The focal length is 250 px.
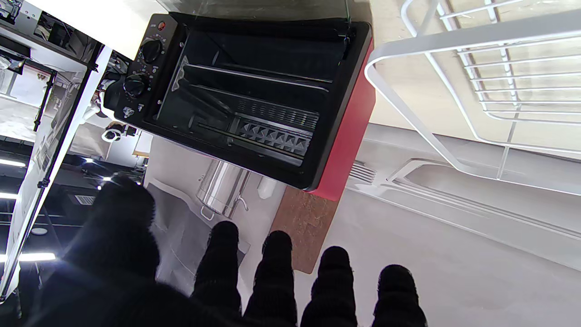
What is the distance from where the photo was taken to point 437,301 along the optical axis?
451 mm

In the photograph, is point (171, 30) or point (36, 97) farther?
point (36, 97)

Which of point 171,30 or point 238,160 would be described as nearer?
point 238,160

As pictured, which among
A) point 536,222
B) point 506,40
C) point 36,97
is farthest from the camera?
point 36,97

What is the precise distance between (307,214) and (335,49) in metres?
0.412

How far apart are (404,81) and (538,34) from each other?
0.274 metres

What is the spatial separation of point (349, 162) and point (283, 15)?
20.1cm

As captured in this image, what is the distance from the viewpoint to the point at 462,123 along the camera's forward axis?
16.05 inches

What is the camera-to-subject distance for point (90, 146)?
368.4 centimetres

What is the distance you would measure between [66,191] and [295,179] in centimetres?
463.9

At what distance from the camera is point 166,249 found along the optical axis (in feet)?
2.945

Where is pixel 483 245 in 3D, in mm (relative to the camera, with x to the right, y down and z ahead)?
(366, 137, 438)

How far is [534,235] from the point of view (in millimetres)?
407

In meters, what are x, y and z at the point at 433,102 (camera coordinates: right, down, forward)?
(0.238, -0.101, 0.378)

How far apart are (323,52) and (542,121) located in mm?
319

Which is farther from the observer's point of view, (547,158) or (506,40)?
(547,158)

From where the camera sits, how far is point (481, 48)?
0.250 m

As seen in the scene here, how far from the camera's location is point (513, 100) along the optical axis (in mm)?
303

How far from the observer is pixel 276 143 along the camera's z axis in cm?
43.9

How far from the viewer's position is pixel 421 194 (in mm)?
487

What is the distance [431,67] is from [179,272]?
2.851 feet

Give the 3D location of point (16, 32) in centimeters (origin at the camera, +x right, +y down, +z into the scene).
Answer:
(-131.2, -68.1, 120.5)

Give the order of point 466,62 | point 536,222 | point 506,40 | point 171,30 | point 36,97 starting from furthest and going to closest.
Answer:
1. point 36,97
2. point 536,222
3. point 171,30
4. point 466,62
5. point 506,40
